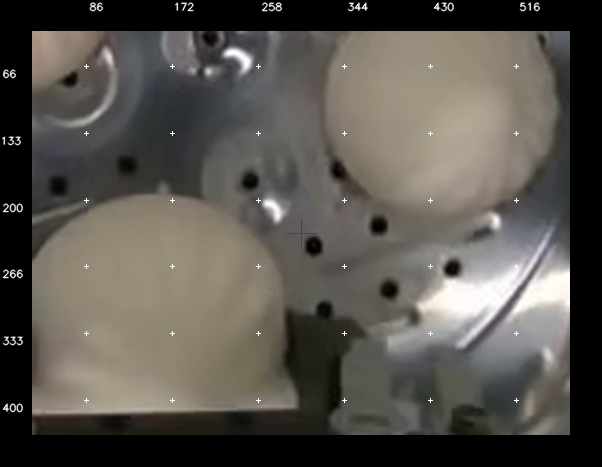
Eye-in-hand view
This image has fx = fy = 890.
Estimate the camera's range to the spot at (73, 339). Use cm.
about 22.5 cm
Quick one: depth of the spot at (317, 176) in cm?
about 30.8 cm
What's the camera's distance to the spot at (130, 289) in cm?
about 22.7 cm
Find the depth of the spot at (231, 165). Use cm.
about 30.1 cm
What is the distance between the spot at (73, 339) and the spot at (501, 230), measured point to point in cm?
about 15.9 cm
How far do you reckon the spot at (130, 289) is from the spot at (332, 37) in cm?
about 12.3 cm
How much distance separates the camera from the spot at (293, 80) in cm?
about 30.3 cm
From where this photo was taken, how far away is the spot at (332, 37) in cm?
about 30.2 cm
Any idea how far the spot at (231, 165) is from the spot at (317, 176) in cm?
about 3.0 cm
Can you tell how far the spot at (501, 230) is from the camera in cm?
about 31.8 cm
